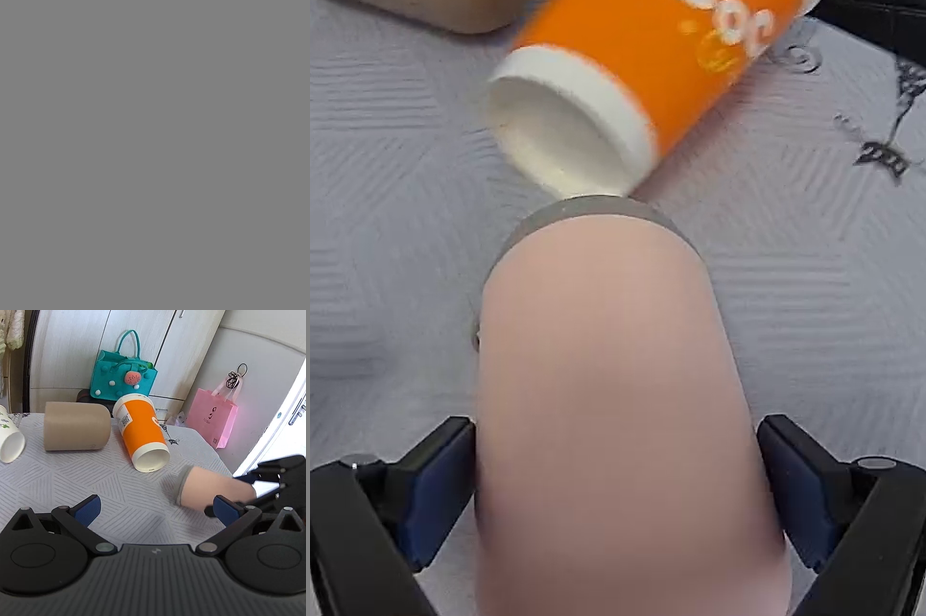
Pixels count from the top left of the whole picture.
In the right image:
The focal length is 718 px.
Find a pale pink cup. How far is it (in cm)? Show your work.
Position in the image: (615, 399)
Opposite edges: (476, 424), (754, 420)
Apparent size = √((754 − 476)² + (424 − 420)²) = 278 px
Real size ≈ 5.2 cm
Depth = focal length × real size ÷ apparent size = 718 × 5.2 ÷ 278 = 13.4 cm
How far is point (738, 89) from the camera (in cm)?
28.9
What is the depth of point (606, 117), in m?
0.21
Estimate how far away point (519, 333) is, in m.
0.14
